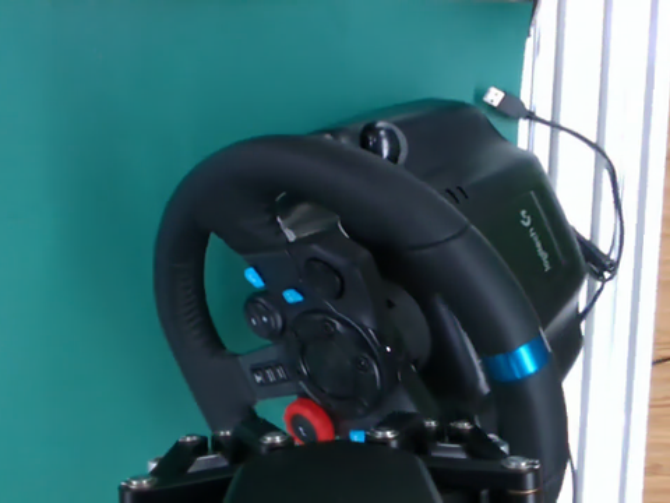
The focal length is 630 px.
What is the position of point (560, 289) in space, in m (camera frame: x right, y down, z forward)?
(0.163, 0.028, 0.458)

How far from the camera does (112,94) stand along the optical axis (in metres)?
0.51

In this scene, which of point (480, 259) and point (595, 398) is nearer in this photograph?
point (480, 259)

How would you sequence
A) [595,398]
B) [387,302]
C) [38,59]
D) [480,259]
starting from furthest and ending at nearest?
[595,398] → [38,59] → [387,302] → [480,259]

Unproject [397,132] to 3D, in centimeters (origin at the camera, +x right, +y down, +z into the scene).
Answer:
(4.0, -7.7, 40.9)

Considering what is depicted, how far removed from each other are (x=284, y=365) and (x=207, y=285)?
0.490ft

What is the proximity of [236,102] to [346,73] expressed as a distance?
9.2cm

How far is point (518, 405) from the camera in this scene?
0.894ft

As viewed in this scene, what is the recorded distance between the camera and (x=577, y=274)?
1.571ft

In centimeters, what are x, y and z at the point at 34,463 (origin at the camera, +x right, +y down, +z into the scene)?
(-25.3, 17.8, 52.9)

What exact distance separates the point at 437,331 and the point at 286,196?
0.420 feet

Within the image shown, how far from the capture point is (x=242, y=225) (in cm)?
34.8

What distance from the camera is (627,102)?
0.54 m

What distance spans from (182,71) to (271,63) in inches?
2.81

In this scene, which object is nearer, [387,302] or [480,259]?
[480,259]

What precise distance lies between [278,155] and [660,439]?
1.50 m

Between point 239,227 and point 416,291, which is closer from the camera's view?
point 239,227

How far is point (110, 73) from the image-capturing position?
50.4 centimetres

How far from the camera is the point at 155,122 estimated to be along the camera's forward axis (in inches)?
20.08

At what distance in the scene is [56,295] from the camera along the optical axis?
519 mm

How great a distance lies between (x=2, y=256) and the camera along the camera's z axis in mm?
513

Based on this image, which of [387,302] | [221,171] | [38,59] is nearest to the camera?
[221,171]

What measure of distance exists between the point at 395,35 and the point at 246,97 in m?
0.13
